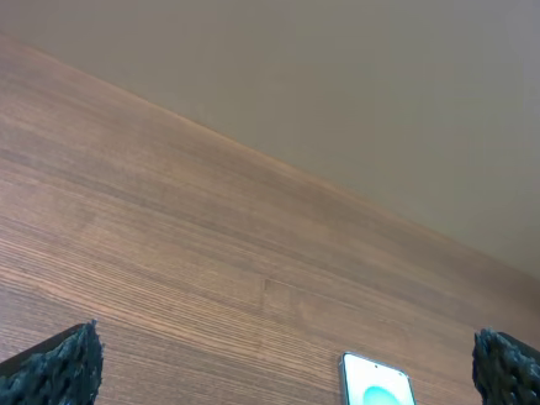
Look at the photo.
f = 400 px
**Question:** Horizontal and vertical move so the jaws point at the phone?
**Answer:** right by 6.6 centimeters, then down by 21.0 centimeters

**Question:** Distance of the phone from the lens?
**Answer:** 31.9 centimeters

